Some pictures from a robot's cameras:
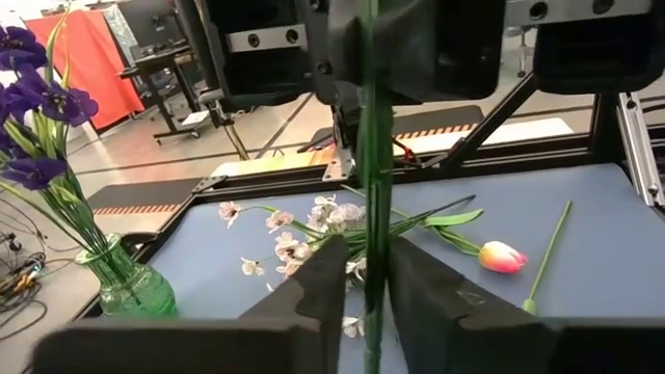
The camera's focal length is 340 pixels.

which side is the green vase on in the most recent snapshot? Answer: Left
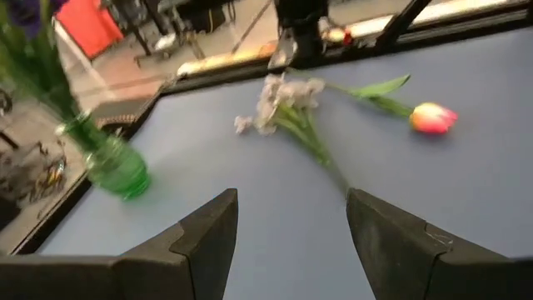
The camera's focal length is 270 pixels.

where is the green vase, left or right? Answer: Left
